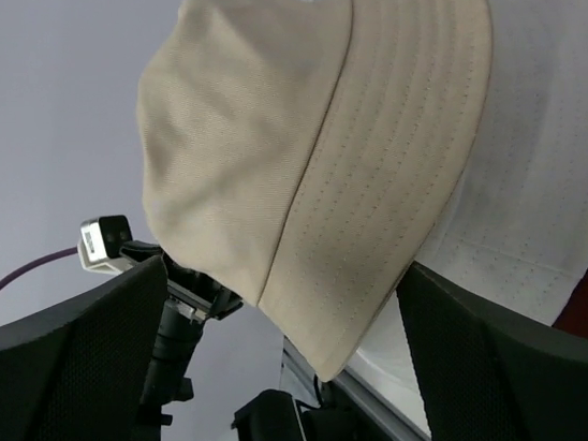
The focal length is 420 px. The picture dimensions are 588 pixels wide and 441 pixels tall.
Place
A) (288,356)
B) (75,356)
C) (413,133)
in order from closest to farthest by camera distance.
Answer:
(75,356)
(413,133)
(288,356)

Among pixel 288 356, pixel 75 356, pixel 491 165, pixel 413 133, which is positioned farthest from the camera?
pixel 288 356

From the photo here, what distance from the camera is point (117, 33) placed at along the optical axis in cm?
71.2

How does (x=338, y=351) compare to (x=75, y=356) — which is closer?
(x=75, y=356)

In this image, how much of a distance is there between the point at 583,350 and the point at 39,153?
78.3cm

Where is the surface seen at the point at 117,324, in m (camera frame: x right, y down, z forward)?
(-0.045, 0.027, 0.107)

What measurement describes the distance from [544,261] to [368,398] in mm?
411

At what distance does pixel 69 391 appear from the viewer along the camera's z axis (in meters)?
0.083

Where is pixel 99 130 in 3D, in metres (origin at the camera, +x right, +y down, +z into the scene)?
(-0.335, -0.155, 0.711)

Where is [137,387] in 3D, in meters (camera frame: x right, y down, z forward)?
(-0.046, 0.049, 0.122)

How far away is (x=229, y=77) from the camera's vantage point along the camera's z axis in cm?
14.8

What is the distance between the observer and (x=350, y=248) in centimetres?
14.3

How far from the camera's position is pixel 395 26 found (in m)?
0.140

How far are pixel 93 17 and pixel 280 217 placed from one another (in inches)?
28.75

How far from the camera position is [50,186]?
0.690 m

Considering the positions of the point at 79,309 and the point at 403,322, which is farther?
the point at 403,322

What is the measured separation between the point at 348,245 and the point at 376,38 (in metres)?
0.070

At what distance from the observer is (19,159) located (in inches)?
26.51

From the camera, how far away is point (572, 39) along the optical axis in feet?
0.500

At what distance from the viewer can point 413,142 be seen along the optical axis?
13.5cm

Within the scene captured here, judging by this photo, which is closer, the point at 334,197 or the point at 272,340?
the point at 334,197

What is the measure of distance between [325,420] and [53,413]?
0.492 meters

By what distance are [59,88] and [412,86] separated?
72.2 centimetres
